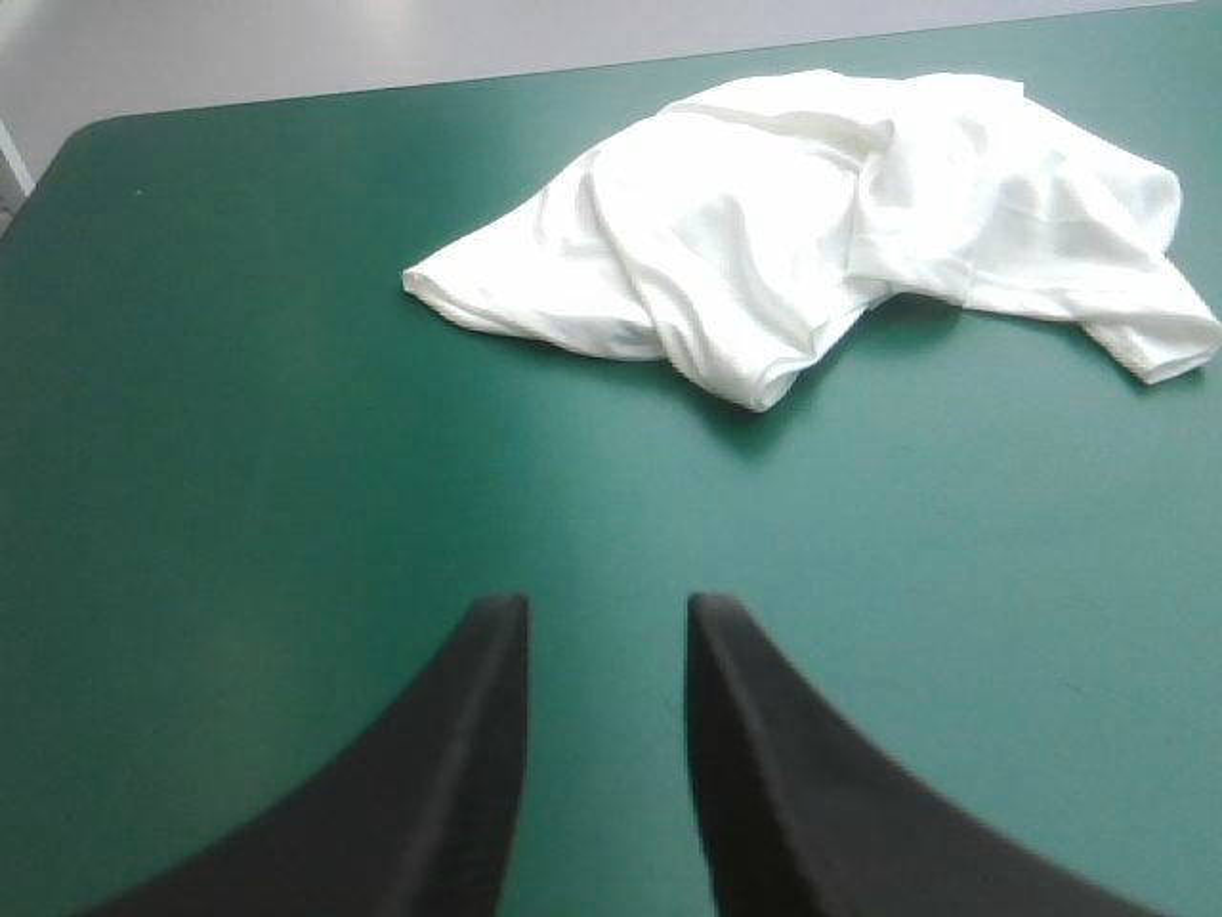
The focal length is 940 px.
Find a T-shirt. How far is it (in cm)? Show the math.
Pixel: (841, 201)
Opposite edges: (414, 266), (1179, 213)
Size in pixels = √((1179 - 414)² + (266 - 213)²) = 767 px
Actual size ≈ 39.6 cm
Depth = focal length · actual size / size in pixels = 940 · 39.6 / 767 = 48.5 cm
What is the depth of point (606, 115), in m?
0.65
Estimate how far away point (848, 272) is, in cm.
46.4
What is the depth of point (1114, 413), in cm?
41.4
